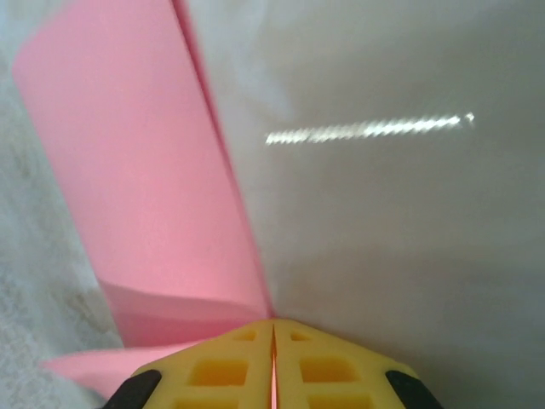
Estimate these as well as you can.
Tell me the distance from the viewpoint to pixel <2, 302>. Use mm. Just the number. 272
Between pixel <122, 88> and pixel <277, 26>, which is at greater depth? pixel <122, 88>
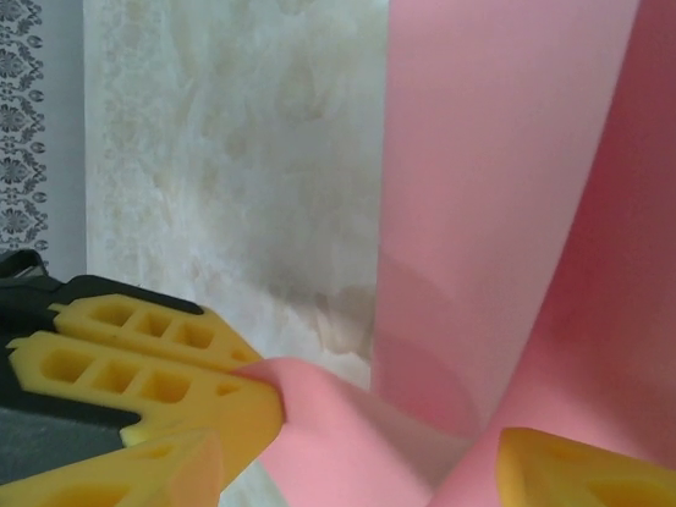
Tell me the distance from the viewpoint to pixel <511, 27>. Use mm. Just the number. 112
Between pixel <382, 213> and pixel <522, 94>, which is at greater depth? pixel <382, 213>
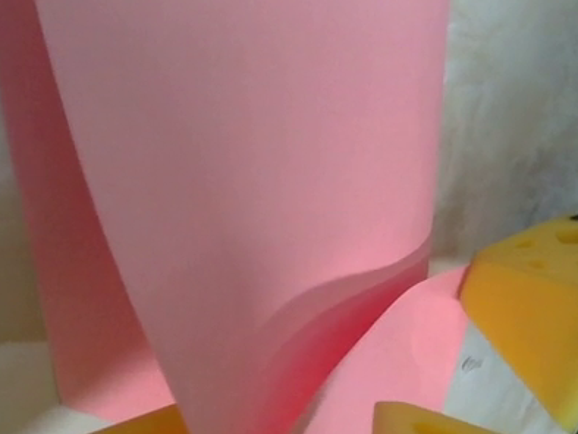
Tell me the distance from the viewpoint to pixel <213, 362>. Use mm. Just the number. 107
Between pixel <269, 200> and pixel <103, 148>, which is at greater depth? pixel <269, 200>
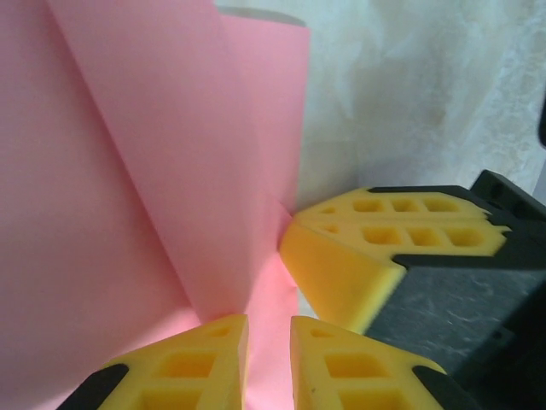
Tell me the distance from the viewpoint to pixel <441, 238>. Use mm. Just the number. 87
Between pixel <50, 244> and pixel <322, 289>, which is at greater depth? pixel <322, 289>
